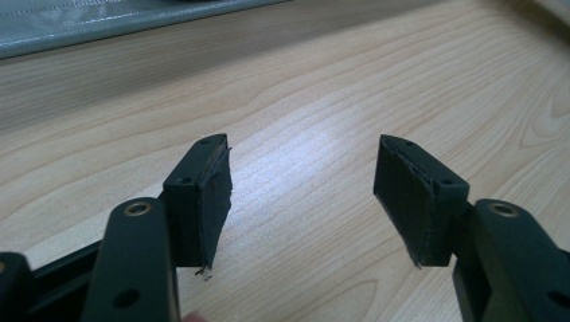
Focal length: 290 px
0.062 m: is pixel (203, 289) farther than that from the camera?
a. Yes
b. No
a.
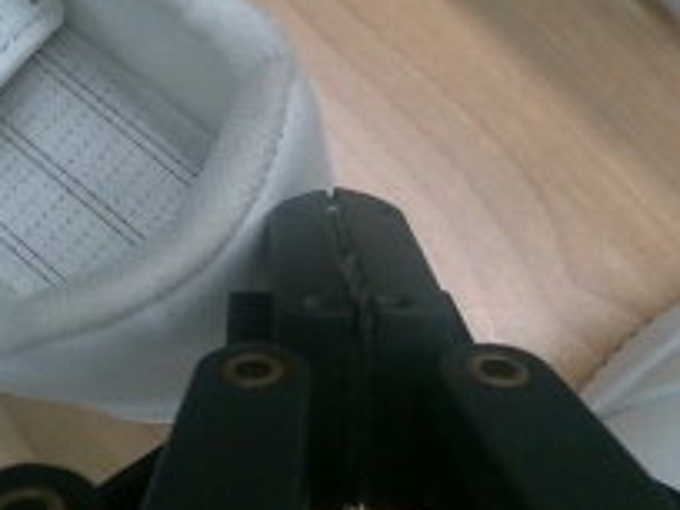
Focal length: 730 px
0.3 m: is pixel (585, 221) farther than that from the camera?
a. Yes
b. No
b.
